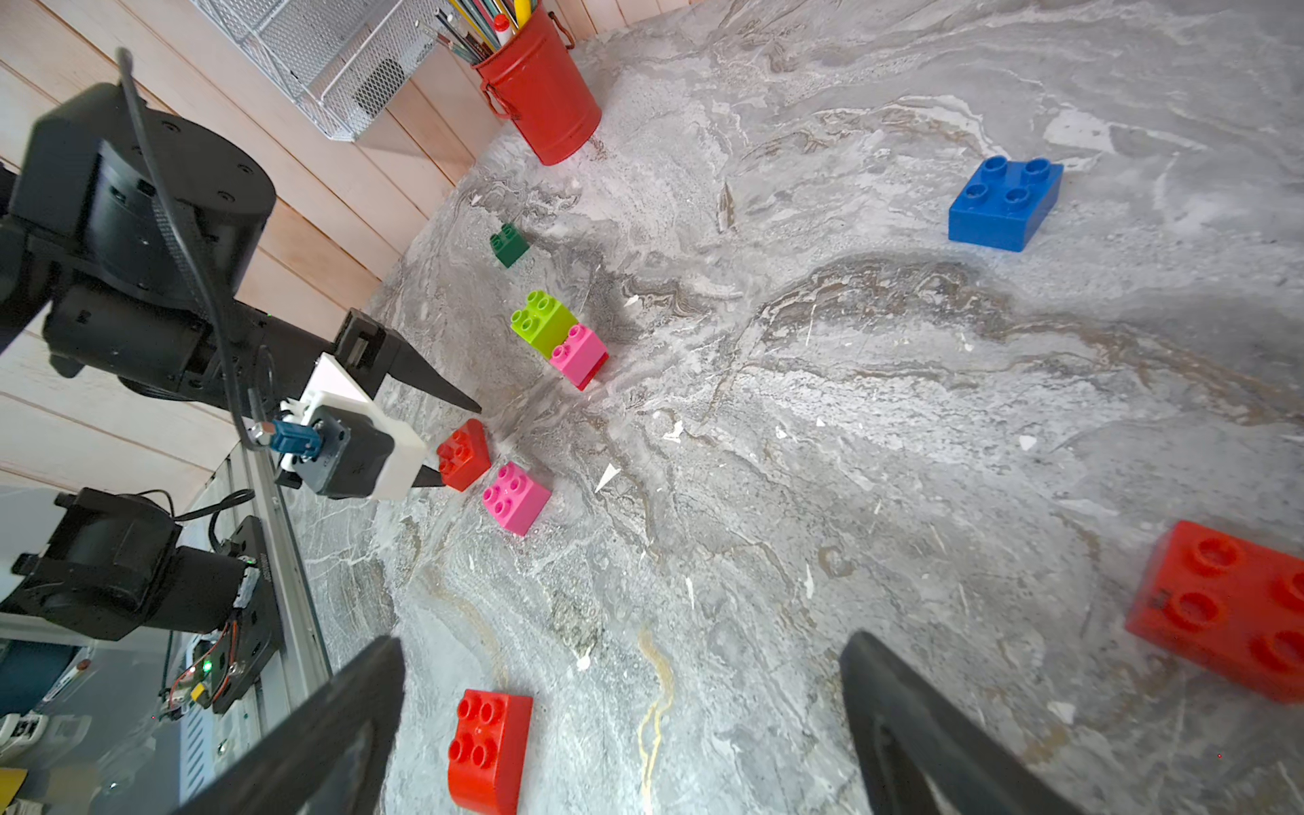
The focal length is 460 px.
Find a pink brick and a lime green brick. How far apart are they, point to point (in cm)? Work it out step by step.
Pink brick: pixel (518, 496), depth ≈ 29.0 cm
Lime green brick: pixel (545, 320), depth ≈ 29.5 cm
Gap across the image ≈ 10.6 cm
Depth gap = 29.5 − 29.0 = 0.5 cm
Straight-line distance = √(gap across the image² + depth gap²) = √(10.6² + 0.5²) = 10.6 cm
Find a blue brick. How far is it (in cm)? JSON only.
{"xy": [1007, 199], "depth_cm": 20.9}
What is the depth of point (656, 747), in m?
0.201
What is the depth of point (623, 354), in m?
0.330
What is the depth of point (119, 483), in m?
0.600
